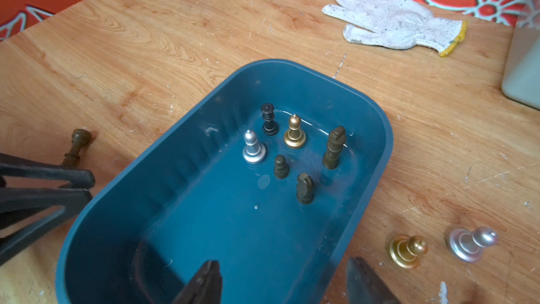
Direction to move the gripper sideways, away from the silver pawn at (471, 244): left.
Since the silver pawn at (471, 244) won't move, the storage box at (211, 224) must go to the right in the image to meet it.
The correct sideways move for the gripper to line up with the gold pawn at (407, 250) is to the right.
